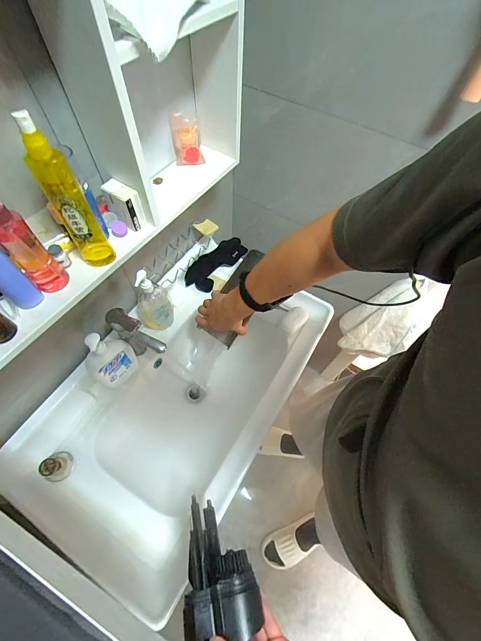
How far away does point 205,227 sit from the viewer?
81.3 cm

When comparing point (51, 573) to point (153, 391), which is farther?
point (153, 391)

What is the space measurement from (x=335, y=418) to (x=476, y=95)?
55.9 centimetres

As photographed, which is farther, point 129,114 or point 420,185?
point 129,114

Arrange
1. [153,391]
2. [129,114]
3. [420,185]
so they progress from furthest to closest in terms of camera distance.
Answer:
[153,391]
[129,114]
[420,185]

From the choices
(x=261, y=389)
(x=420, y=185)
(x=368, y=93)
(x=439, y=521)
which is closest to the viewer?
(x=439, y=521)

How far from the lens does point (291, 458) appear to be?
136.2 cm

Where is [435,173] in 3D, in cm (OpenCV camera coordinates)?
(16.3, -12.3, 23.6)

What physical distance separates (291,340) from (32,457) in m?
0.685

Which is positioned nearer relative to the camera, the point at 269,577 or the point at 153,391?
the point at 153,391

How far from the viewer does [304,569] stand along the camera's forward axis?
46.28 inches

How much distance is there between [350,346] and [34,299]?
2.992 ft

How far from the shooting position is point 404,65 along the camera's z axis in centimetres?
53.3

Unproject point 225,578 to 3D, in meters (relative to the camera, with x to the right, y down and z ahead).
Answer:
(-0.022, 0.364, 0.398)

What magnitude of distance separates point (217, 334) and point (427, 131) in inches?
23.87

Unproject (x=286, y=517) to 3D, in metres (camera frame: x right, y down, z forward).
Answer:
(0.207, 0.890, 1.280)

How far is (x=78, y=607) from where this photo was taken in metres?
0.247

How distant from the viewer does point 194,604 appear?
0.374 metres

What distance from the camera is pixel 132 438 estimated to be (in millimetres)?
757

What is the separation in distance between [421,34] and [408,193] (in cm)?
44.8

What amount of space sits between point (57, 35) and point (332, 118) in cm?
54.0

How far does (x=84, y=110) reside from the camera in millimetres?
405

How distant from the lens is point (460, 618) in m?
0.212
